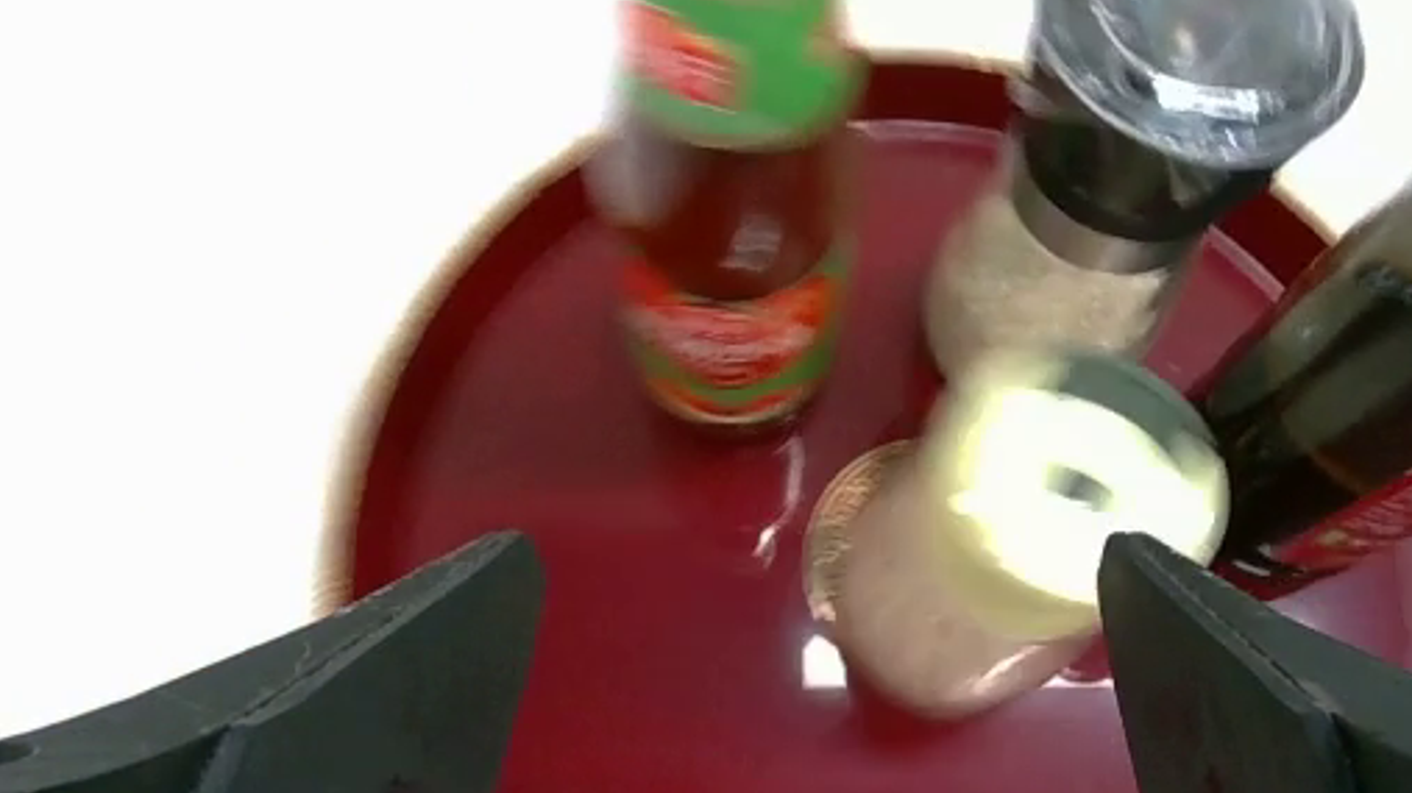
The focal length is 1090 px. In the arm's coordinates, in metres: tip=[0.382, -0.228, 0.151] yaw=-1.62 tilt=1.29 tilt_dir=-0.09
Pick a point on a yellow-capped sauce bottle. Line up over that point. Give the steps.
Yellow-capped sauce bottle: pixel (722, 173)
Going straight down, the gripper lands at: (757, 714)
Error right in the picture ≈ -0.016 m
Error up in the picture ≈ 0.071 m
Picture right, in the arm's axes = (cos(yaw), sin(yaw)) = (cos(-1.62), sin(-1.62)) = (-0.049, -0.999)
Picture up, in the arm's axes = (-sin(yaw), cos(yaw)) = (0.999, -0.049)
Move = error right × picture right + error up × picture up = -0.016 × (-0.049, -0.999) + 0.071 × (0.999, -0.049) = (0.072, 0.013) m
Goal = tip + move = (0.382, -0.228) + (0.072, 0.013) = (0.454, -0.215) m
Distance to move = √(0.072² + 0.013²) = 0.073 m
Lined up to begin with (within 0.02 m)? 0.073 ≥ 0.02, so no
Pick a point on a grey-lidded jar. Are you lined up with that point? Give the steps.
Grey-lidded jar: pixel (1193, 45)
Going straight down, the gripper lands at: (757, 714)
Error right in the picture ≈ 0.066 m
Error up in the picture ≈ 0.096 m
Picture right, in the arm's axes = (cos(yaw), sin(yaw)) = (cos(-1.62), sin(-1.62)) = (-0.049, -0.999)
Picture up, in the arm's axes = (-sin(yaw), cos(yaw)) = (0.999, -0.049)
Move = error right × picture right + error up × picture up = 0.066 × (-0.049, -0.999) + 0.096 × (0.999, -0.049) = (0.093, -0.071) m
Goal = tip + move = (0.382, -0.228) + (0.093, -0.071) = (0.475, -0.299) m
Distance to move = √(0.093² + (-0.071)²) = 0.117 m
Lined up (within 0.02 m)? 0.117 ≥ 0.02, so no
